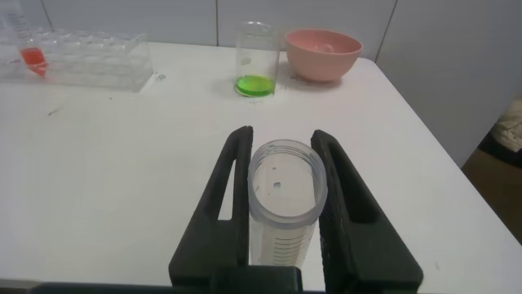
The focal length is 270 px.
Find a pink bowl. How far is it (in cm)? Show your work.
Pixel: (308, 53)
Edges: (287, 55), (358, 55)
Span in pixels = 358 - 287 = 71 px
True span ≈ 12.7 cm
Depth = focal length × true span / span in pixels = 270 × 12.7 / 71 = 48.3 cm
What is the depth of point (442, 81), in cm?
69.0
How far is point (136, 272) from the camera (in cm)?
22.0
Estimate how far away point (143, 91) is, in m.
0.46
